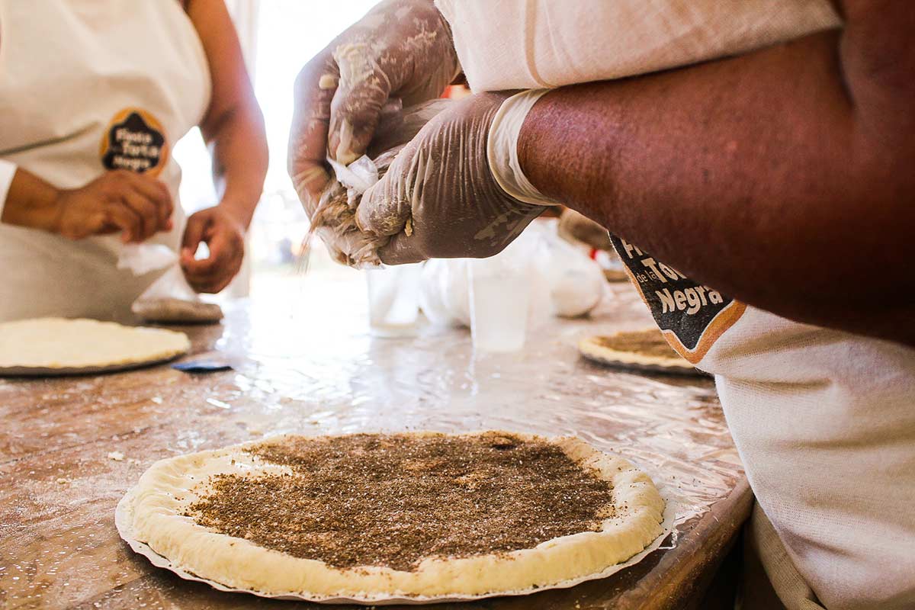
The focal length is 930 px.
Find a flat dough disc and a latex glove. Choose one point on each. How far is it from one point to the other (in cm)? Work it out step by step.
Flat dough disc: pixel (376, 582), depth ≈ 44.0 cm
Latex glove: pixel (453, 188), depth ≈ 51.6 cm
Gap in the image plane ≈ 19.9 cm
Depth gap = 51.6 - 44.0 = 7.6 cm
Distance = √(gap in the image plane² + depth gap²) = √(19.9² + 7.6²) = 21.3 cm
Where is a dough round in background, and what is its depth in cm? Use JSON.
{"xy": [636, 352], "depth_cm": 101.1}
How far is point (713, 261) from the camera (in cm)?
39.4
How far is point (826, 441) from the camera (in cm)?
48.2
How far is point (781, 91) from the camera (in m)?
0.372
